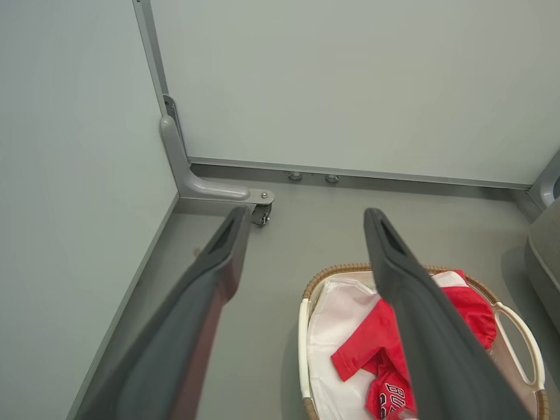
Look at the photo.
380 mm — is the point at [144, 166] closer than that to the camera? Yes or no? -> No
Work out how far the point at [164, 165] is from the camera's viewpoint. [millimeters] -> Approx. 556 mm
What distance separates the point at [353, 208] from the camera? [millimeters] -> Approx. 735 mm
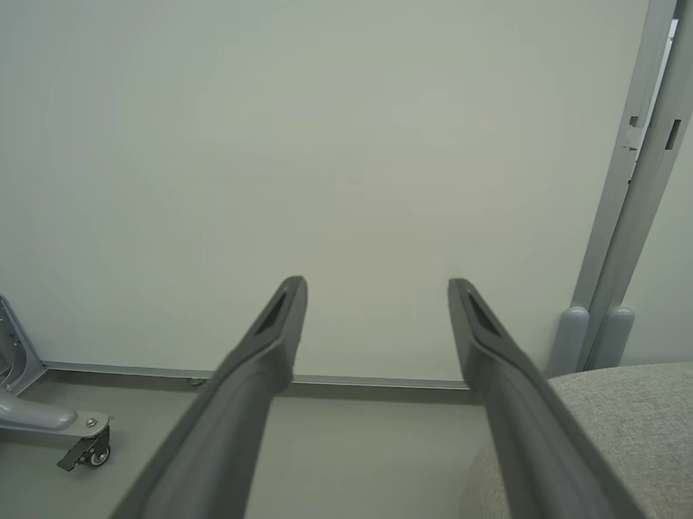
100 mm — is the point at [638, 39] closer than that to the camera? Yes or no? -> No
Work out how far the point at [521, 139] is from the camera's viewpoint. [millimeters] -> Approx. 410 mm
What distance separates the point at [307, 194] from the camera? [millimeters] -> Approx. 474 mm
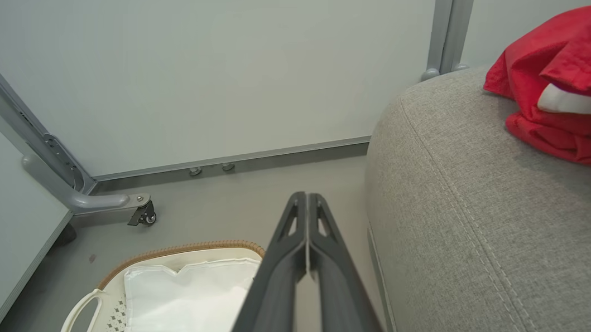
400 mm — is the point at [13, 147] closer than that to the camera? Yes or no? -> No
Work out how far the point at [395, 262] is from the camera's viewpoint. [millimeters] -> Approx. 291 mm
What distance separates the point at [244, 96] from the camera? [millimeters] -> Approx. 647 mm
